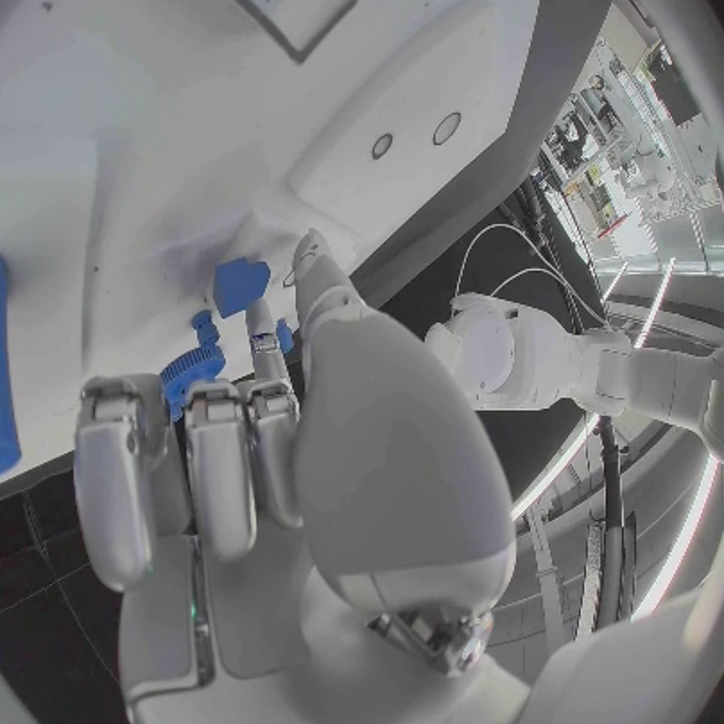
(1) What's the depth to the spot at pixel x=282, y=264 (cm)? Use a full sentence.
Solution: The spot at pixel x=282, y=264 appears at a camera distance of 13.4 centimeters.
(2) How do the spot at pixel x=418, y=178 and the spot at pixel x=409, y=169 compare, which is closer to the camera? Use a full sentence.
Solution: The spot at pixel x=418, y=178 and the spot at pixel x=409, y=169 differ in depth, and the closer of them is the spot at pixel x=409, y=169.
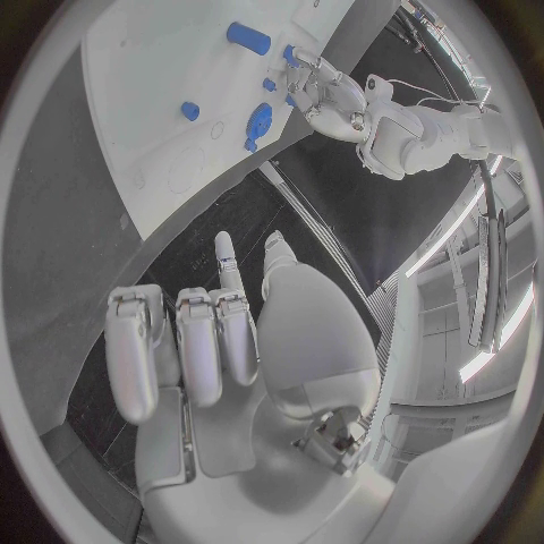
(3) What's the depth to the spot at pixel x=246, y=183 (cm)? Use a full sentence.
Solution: The spot at pixel x=246, y=183 appears at a camera distance of 88.7 centimeters.
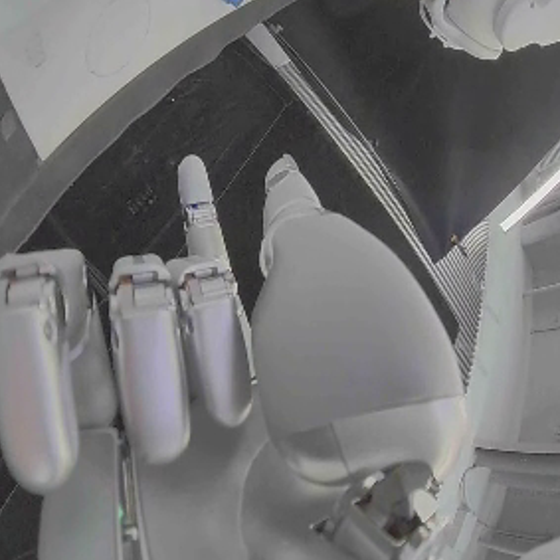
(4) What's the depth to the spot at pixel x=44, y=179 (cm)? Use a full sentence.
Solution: The spot at pixel x=44, y=179 appears at a camera distance of 17.6 centimeters.
